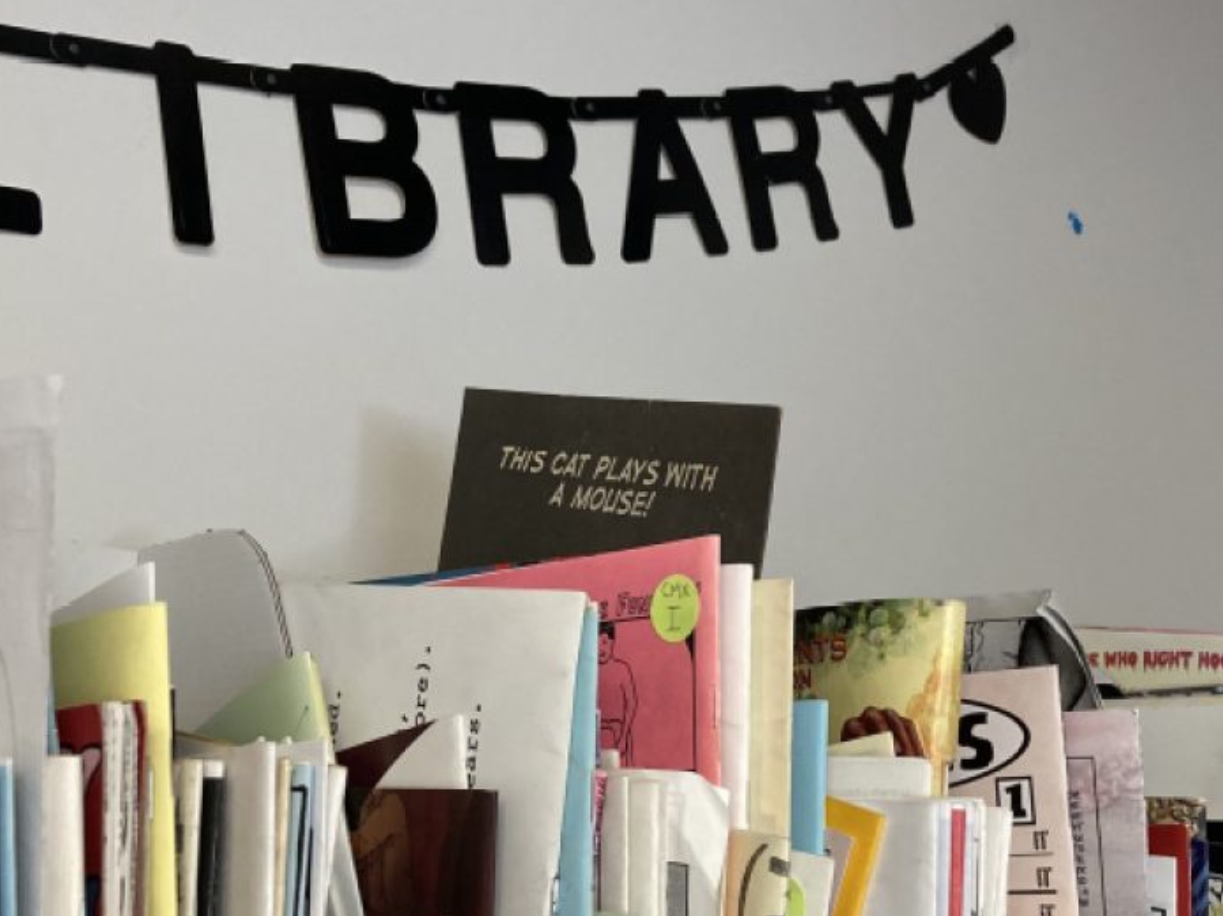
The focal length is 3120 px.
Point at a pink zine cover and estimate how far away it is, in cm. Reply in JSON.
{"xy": [645, 649], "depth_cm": 112.4}
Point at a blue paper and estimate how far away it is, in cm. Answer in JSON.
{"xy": [580, 855], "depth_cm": 103.8}
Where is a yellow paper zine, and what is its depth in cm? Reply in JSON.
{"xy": [143, 680], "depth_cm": 95.0}
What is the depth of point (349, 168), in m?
1.490
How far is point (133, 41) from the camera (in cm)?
140.7
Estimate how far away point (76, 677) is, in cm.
97.2
